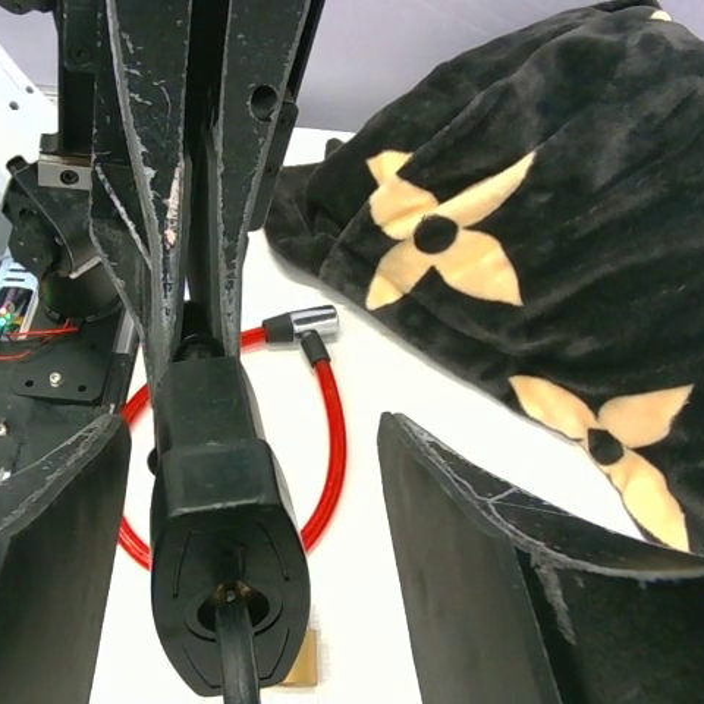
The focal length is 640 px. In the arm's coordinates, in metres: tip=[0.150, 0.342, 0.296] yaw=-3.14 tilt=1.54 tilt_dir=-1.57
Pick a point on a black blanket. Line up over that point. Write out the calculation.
Black blanket: at (594, 216)
Going straight down, the gripper lands at: (220, 671)
Error right in the picture ≈ 0.227 m
Error up in the picture ≈ 0.241 m
Picture right, in the arm's axes = (cos(yaw), sin(yaw)) = (cos(-3.14), sin(-3.14)) = (-1.000, -0.002)
Picture up, in the arm's axes = (-sin(yaw), cos(yaw)) = (0.002, -1.000)
Move = error right × picture right + error up × picture up = 0.227 × (-1.000, -0.002) + 0.241 × (0.002, -1.000) = (-0.227, -0.241) m
Target = tip + move = (0.150, 0.342) + (-0.227, -0.241) = (-0.077, 0.101) m
Length of the move = √((-0.227)² + (-0.241)²) = 0.331 m
Lined up to begin with (within 0.02 m)? 0.331 ≥ 0.02, so no
